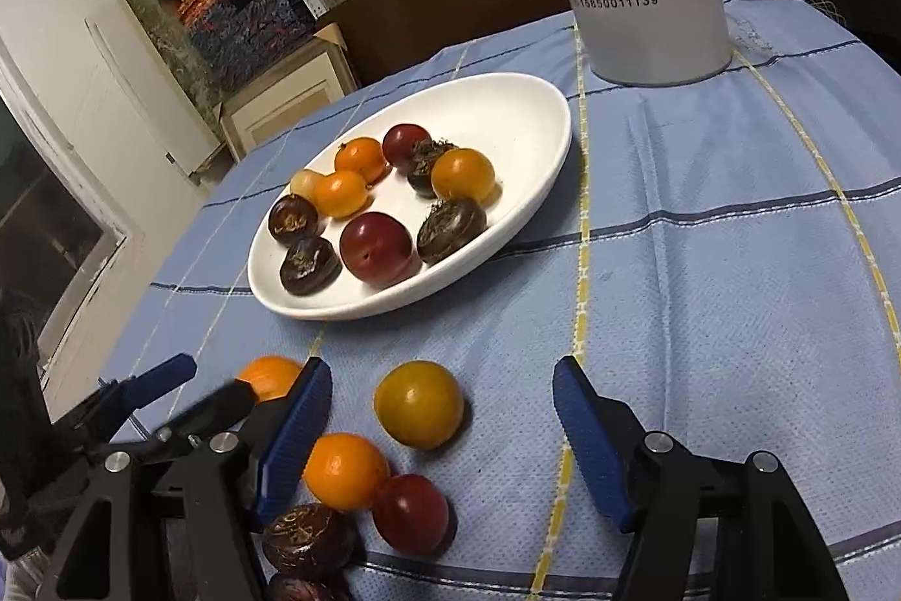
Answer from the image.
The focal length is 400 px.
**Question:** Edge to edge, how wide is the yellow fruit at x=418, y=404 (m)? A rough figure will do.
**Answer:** It measures about 0.04 m.

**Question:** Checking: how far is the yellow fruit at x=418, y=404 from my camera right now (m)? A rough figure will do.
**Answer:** About 0.14 m from the camera.

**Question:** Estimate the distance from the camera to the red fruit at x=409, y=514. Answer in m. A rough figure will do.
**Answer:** It's about 0.12 m away.

